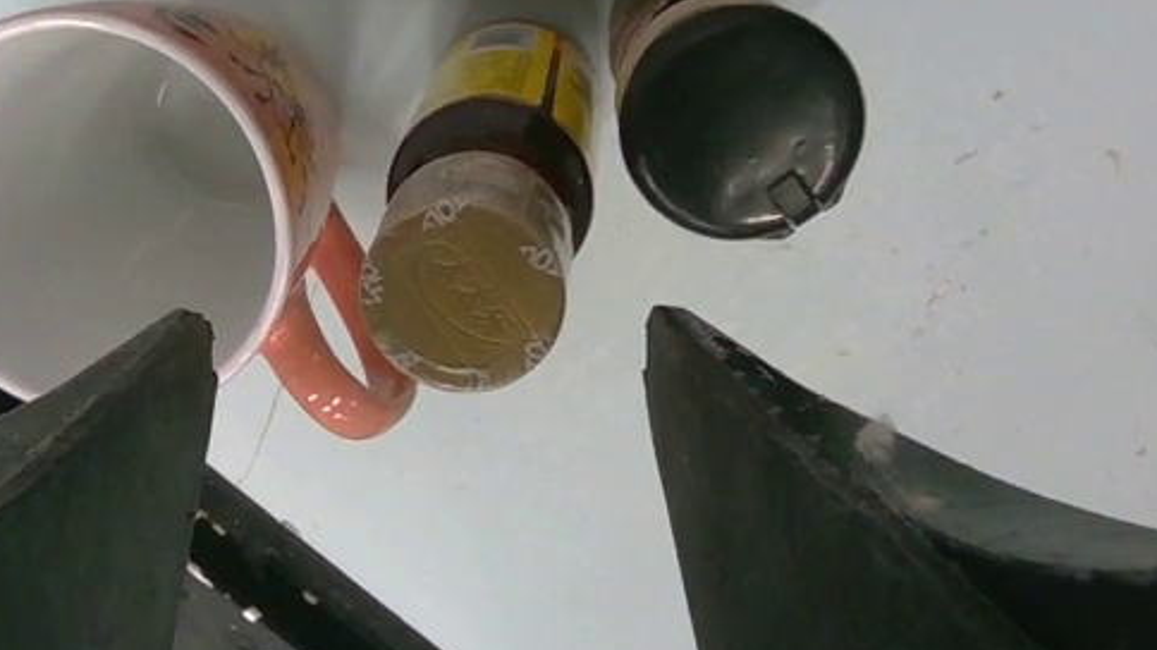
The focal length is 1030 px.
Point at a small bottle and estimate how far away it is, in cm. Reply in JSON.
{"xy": [737, 82], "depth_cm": 17.1}
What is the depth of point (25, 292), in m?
0.224
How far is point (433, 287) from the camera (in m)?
0.137
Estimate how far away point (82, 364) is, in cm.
21.5
